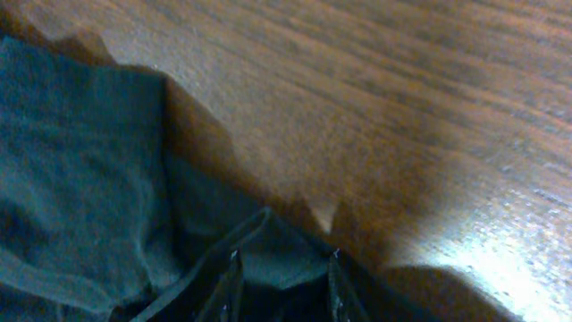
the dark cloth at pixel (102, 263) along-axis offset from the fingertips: 0.9cm
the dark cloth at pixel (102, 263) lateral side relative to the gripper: left
